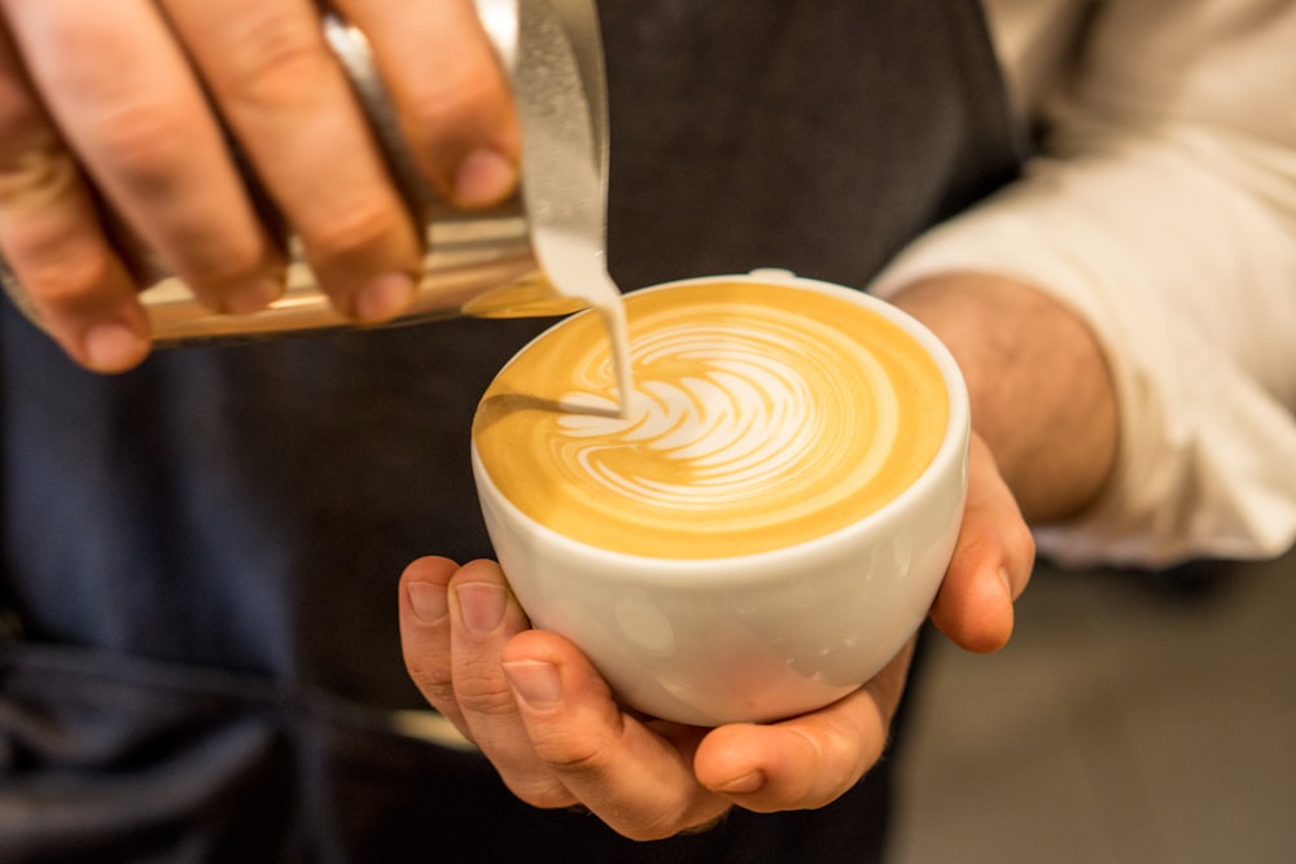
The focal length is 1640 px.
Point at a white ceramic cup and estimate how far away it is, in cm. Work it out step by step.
Location: (748, 597)
Edges: (534, 625), (958, 523)
Apparent span = √((958 - 534)² + (625 - 523)²) = 436 px
True span ≈ 9.7 cm
Distance from the camera = focal length × true span / apparent span = 1640 × 9.7 / 436 = 36.5 cm
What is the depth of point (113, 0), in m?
0.310
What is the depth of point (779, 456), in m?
0.392
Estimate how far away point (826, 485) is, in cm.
37.7
